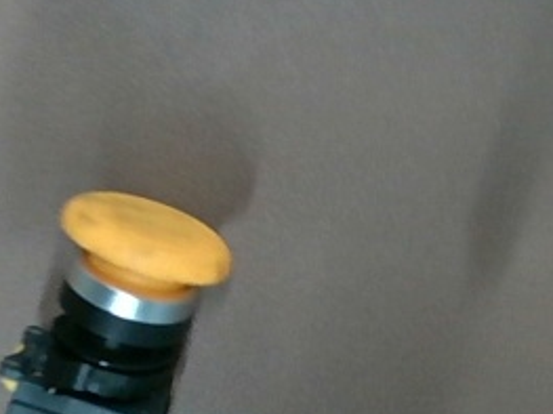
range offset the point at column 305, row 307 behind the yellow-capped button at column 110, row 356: 3 cm
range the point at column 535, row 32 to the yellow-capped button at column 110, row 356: 12 cm
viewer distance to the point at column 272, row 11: 19 cm
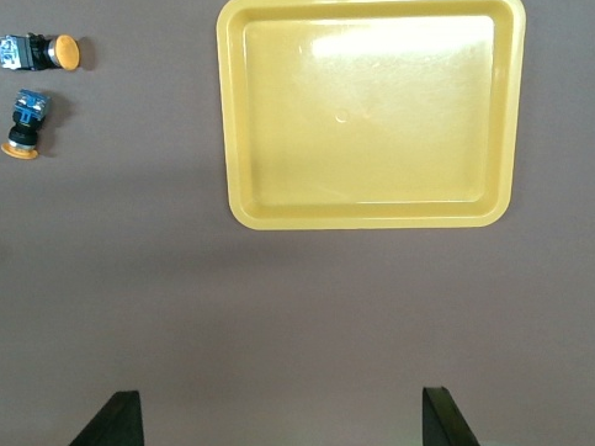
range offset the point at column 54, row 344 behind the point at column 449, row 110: 13 cm
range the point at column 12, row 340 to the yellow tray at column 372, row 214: 53 cm
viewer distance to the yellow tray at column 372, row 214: 57 cm
